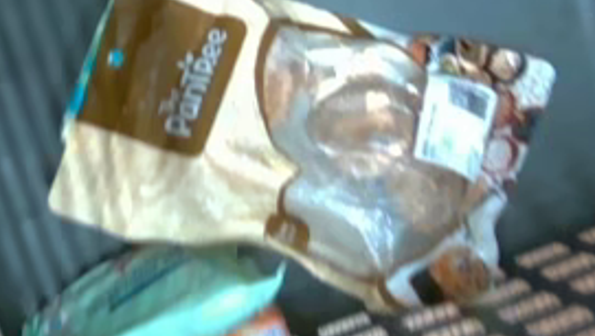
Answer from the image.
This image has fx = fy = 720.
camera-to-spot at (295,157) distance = 34.5 cm
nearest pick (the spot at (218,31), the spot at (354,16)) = The spot at (218,31)
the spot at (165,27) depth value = 33.1 cm
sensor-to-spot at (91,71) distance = 32.9 cm
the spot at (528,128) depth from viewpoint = 38.5 cm
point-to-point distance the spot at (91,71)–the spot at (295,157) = 10.5 cm
